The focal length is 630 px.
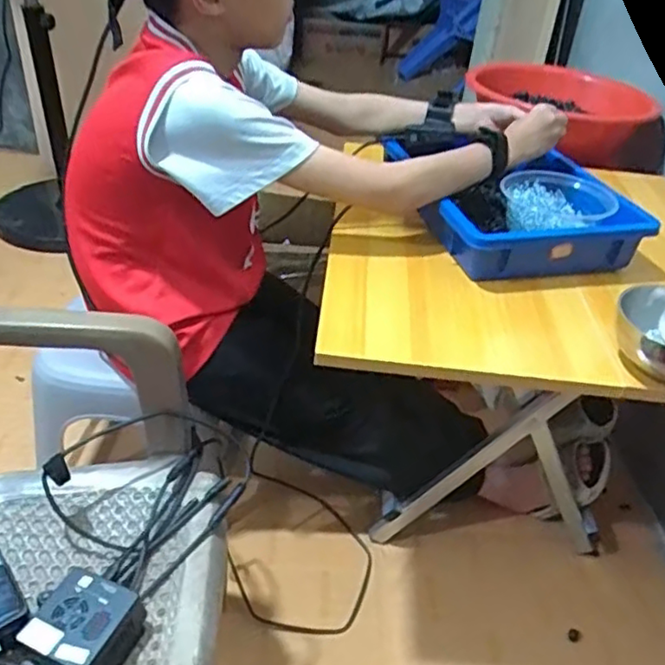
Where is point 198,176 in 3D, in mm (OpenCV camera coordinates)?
(-146, -170, 694)

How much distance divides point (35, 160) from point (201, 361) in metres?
1.766

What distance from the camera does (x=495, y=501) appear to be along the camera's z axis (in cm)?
108.6

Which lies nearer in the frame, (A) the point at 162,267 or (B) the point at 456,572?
(A) the point at 162,267

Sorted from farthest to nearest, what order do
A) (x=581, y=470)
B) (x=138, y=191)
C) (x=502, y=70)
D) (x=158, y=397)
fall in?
(x=502, y=70) > (x=581, y=470) > (x=138, y=191) > (x=158, y=397)

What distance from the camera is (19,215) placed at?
67.10 inches

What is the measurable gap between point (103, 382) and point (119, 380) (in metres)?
0.020

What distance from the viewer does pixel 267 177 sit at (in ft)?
2.305

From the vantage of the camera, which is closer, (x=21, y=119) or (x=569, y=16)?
(x=569, y=16)

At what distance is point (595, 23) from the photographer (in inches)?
61.11

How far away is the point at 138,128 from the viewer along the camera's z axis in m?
0.678

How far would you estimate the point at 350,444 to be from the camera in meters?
0.945

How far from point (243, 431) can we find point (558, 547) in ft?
1.862

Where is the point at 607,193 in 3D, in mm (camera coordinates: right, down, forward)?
(333, -168, 771)

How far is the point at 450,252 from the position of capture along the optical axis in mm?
781

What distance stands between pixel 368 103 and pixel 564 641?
84.3 cm

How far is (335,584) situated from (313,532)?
0.104m

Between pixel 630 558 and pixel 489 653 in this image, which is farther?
pixel 630 558

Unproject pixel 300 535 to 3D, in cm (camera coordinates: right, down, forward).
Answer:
(-5.2, 33.5, 104.2)

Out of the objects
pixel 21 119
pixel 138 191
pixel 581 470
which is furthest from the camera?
pixel 21 119

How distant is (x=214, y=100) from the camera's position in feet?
2.236

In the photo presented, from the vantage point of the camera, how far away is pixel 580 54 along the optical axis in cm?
159.7

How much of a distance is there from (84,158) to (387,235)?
1.255 feet
